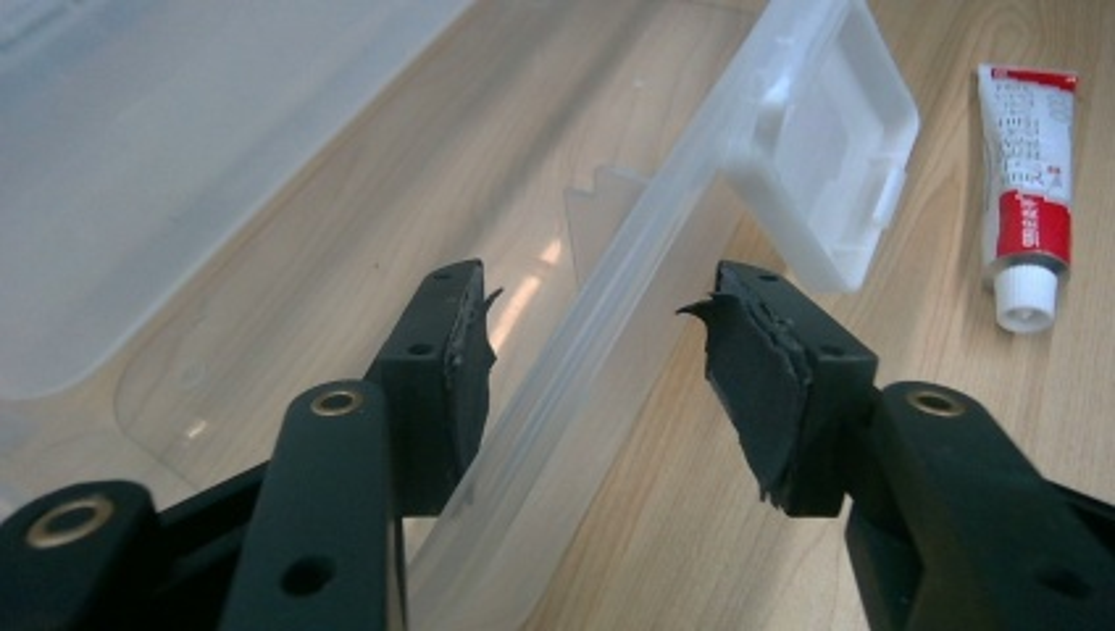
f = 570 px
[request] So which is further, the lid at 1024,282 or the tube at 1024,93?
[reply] tube
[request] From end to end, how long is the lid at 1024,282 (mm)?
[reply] 20
